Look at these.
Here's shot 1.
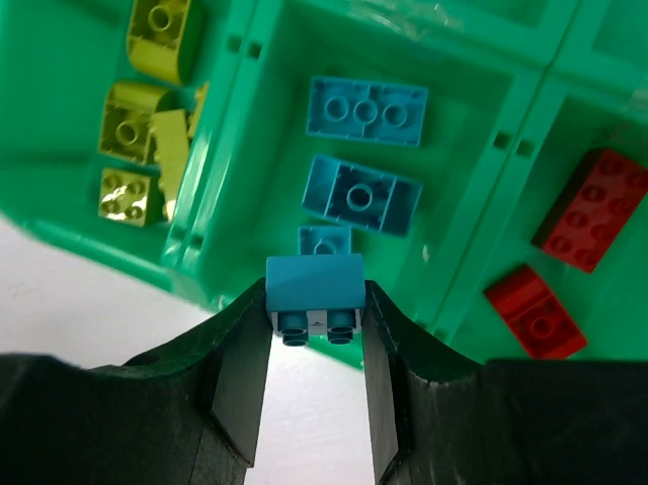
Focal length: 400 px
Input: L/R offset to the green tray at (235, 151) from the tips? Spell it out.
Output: left thirty-eight millimetres
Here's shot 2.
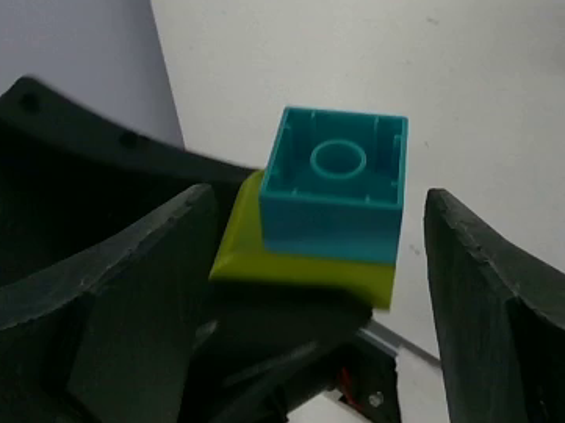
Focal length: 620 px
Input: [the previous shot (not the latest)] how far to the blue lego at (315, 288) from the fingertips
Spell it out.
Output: sixteen millimetres
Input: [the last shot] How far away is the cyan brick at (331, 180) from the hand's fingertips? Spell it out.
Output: eleven millimetres
